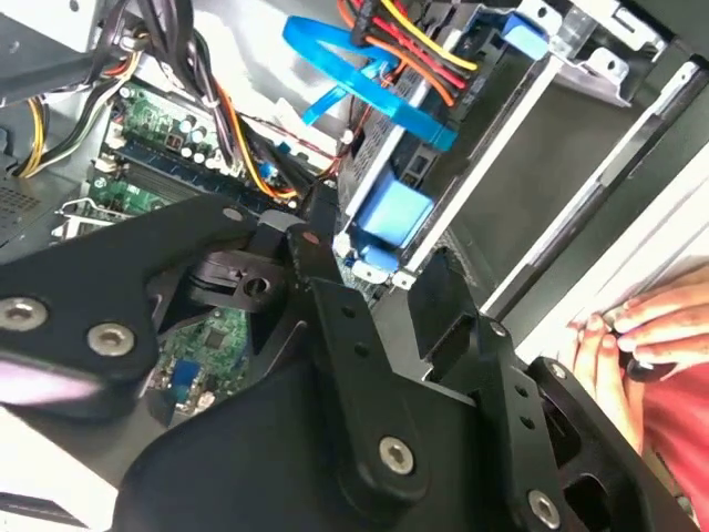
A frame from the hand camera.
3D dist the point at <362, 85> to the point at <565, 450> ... 5.2in
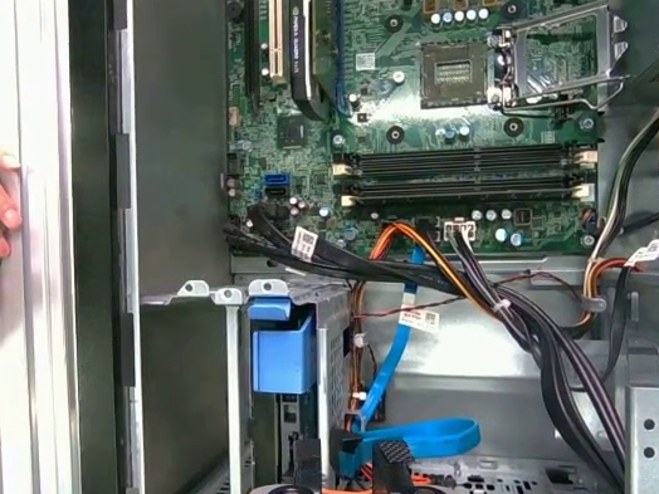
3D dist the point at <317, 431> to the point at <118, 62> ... 7.2in
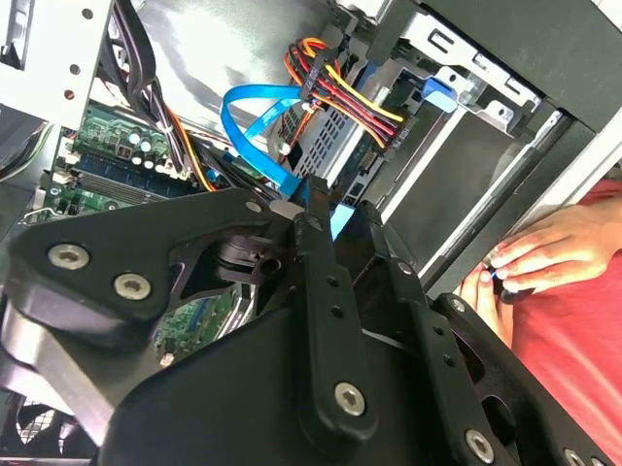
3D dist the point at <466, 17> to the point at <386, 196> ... 3.7in
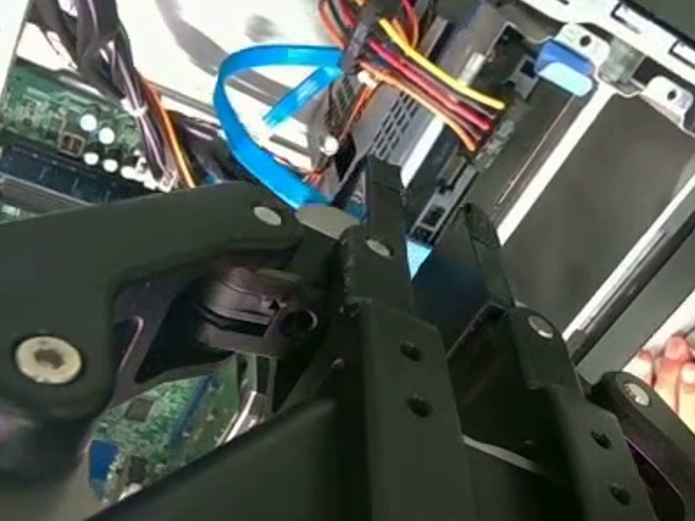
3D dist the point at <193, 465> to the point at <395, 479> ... 0.8in
